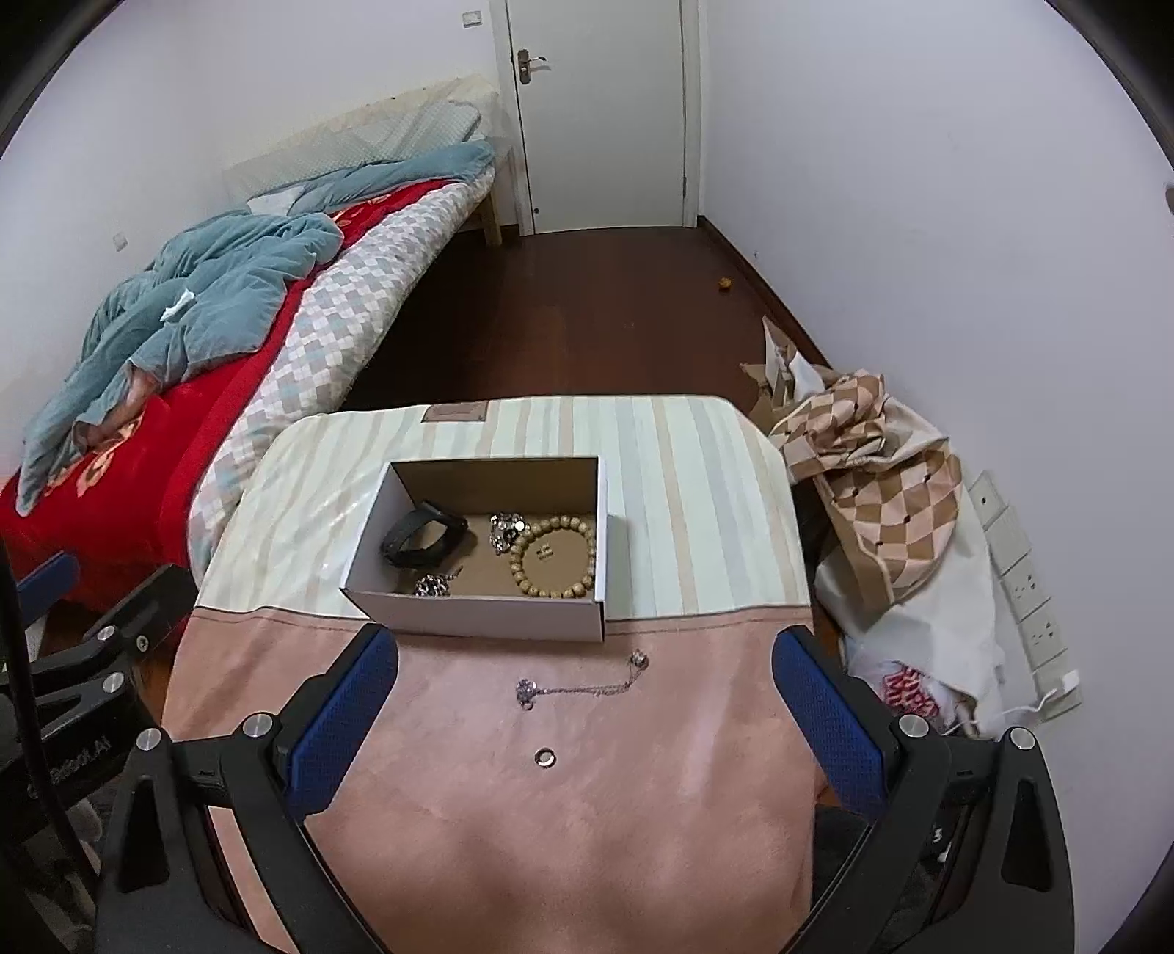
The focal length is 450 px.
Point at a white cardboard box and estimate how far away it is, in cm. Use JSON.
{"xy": [486, 604], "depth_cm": 27.7}
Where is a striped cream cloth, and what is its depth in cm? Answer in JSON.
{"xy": [703, 531], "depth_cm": 37.7}
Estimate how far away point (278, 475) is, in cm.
45.2
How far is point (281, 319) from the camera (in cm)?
63.2
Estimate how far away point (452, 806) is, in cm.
24.7
